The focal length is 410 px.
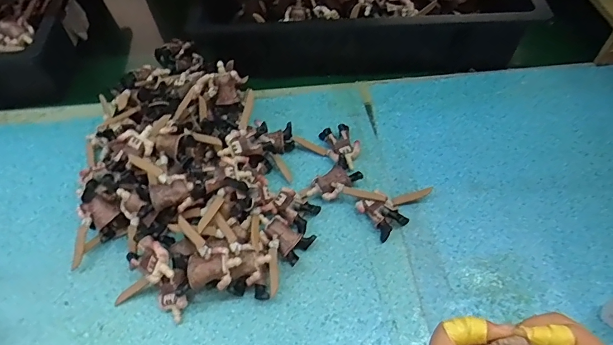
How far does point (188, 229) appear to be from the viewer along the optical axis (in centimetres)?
38.7

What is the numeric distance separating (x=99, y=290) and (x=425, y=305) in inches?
12.53

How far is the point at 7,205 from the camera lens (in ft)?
1.528

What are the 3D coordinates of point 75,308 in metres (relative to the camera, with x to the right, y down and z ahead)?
(-0.223, 0.132, 0.396)

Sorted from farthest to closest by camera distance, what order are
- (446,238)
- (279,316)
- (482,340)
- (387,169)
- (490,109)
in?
(490,109) > (387,169) > (446,238) > (279,316) > (482,340)

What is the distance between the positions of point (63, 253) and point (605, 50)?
0.736 metres

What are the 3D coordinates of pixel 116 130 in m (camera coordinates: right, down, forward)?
(-0.205, -0.045, 0.442)

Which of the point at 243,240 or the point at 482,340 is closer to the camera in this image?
the point at 482,340

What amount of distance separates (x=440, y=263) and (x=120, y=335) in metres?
0.314

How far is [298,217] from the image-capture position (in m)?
0.426

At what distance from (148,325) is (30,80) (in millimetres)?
357

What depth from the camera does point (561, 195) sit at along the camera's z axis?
0.450m

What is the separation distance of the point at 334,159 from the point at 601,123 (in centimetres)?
33.2

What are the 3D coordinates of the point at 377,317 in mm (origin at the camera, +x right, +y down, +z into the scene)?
(66, 136, 383)

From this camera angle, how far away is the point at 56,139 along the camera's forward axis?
517 mm

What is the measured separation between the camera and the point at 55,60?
0.550 meters

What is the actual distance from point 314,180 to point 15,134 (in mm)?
394

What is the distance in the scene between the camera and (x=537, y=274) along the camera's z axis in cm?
39.9

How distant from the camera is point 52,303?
1.310 ft

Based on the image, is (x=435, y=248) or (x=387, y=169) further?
(x=387, y=169)

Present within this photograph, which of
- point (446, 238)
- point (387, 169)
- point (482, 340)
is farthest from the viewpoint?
point (387, 169)

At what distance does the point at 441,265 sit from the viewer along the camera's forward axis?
0.408 metres

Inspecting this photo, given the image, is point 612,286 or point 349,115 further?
point 349,115
